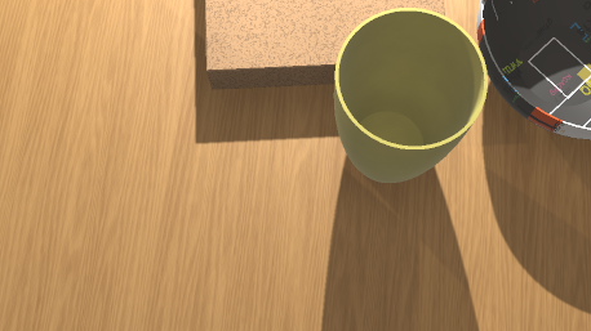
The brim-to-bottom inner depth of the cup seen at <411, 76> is 5.4in.
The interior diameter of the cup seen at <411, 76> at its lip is 3.4in.
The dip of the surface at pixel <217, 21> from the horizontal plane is 0°.
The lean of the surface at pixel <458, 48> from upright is 1°.
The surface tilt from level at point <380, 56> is 85°.
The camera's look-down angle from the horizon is 74°.
